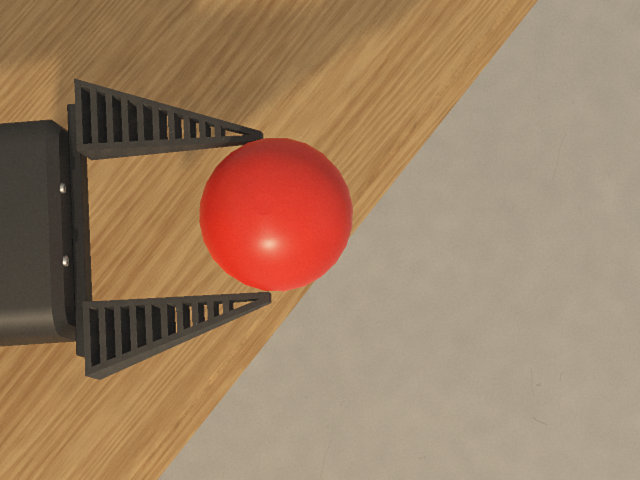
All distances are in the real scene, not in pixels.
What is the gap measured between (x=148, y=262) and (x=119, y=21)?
0.514ft

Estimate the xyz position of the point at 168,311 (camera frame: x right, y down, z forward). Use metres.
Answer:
(-0.070, 0.033, 1.035)

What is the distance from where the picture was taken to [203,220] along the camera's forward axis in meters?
1.022

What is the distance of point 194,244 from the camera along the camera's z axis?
1.193m

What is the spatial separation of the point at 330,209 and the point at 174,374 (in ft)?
0.617

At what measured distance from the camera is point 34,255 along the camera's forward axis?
3.359ft

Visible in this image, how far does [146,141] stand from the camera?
1.042m

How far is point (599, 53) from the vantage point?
212.2 centimetres

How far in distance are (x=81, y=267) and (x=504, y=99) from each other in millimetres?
1109

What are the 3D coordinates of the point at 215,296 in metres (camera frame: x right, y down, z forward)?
(-0.048, 0.026, 1.032)

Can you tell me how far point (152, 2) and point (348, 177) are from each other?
16.3 cm

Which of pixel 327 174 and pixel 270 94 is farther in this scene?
pixel 270 94

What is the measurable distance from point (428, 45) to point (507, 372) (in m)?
0.771

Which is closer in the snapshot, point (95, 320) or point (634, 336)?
point (95, 320)

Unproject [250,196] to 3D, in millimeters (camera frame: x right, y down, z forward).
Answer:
(-31, -20, 1004)

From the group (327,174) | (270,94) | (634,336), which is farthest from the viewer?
(634,336)

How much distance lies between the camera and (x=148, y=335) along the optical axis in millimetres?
1030

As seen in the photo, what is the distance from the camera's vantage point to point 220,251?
1016 mm

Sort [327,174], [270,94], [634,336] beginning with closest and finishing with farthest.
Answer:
1. [327,174]
2. [270,94]
3. [634,336]

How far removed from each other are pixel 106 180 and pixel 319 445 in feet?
2.542

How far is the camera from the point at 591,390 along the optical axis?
195.8 cm

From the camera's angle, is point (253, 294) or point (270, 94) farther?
point (270, 94)

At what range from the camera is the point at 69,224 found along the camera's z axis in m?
1.043
